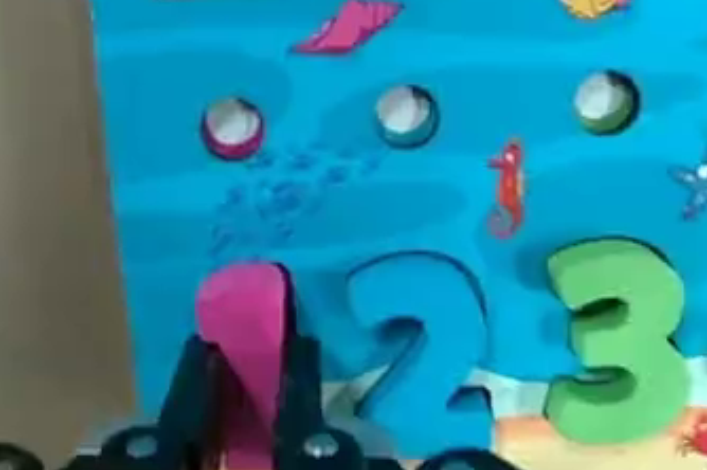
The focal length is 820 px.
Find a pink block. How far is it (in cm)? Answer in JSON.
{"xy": [242, 299], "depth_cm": 16.1}
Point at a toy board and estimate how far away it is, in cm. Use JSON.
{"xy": [581, 102], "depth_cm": 16.7}
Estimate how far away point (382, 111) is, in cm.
16.8
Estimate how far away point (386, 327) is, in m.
0.172
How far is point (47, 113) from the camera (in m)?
0.171
